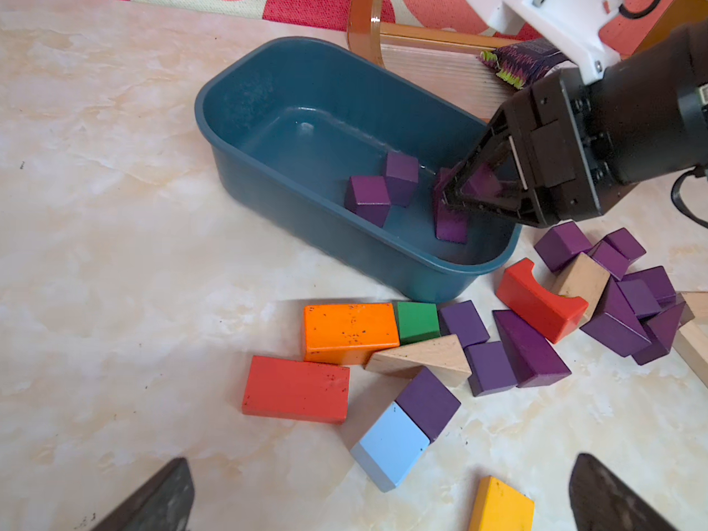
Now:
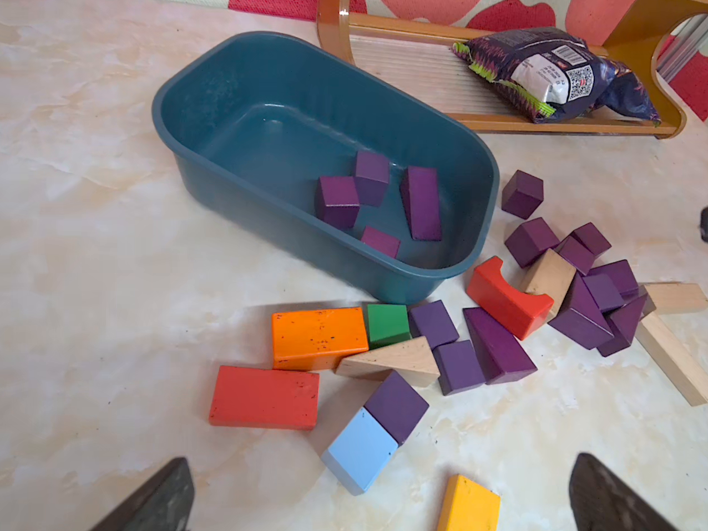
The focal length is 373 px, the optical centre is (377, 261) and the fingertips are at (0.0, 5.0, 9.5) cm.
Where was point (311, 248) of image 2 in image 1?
[343, 244]
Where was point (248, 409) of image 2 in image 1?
[280, 400]
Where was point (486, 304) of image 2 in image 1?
[516, 306]
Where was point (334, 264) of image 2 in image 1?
[365, 261]
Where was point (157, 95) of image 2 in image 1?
[199, 95]
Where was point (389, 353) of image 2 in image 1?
[420, 349]
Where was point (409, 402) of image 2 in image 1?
[440, 398]
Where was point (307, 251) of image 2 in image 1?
[339, 247]
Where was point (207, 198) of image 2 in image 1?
[242, 195]
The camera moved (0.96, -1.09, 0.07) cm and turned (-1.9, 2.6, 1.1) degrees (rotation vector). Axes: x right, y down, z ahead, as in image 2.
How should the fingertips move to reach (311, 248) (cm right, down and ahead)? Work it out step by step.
Same point in image 1: (343, 244)
Lens distortion: small
Without the rotation = (343, 244) rotated by (1.9, -2.6, -1.1) degrees = (325, 232)
Shift in y = 232 - 248 = -16 px
Pixels from centre = 232 - 261 = -29 px
Depth = (focal length * move down - pixels from centre * move ahead) / shift = (373 * (-1.09) - (-29) * 0.07) / (-16) = (-406.57 - (-2.03)) / (-16) = -404.54 / (-16) = 25.3 cm
Right of the camera = (x - centre x) * depth / focal length = (311 - 377) * 25.3 / 373 = -4.5 cm
Down from the camera = (y - centre y) * depth / focal length = (248 - 261) * 25.3 / 373 = -0.9 cm
Offset = (right, down, depth) - fingertips = (-4.5, -0.9, 25.3) - (0.0, 5.0, 9.5) = (-4.5, -5.9, 15.8) cm
Is that point where the fingertips would close? no
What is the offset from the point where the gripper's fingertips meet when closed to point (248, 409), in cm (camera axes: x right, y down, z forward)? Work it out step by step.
Same point in image 1: (280, 400)
Lens distortion: small
Without the rotation = (280, 400) rotated by (1.9, -2.6, -1.1) degrees = (266, 390)
Shift in y = 390 - 409 = -19 px
Pixels from centre = 390 - 261 = 129 px
Depth = (focal length * move down - pixels from centre * move ahead) / shift = (373 * (-1.09) - 129 * 0.07) / (-19) = (-406.57 - 9.03) / (-19) = -415.6 / (-19) = 21.9 cm
Right of the camera ≈ -7.5 cm
Down from the camera ≈ 8.2 cm
Offset = (right, down, depth) - fingertips = (-7.5, 8.2, 21.9) - (0.0, 5.0, 9.5) = (-7.5, 3.2, 12.4) cm
Is that point where the fingertips would close? no
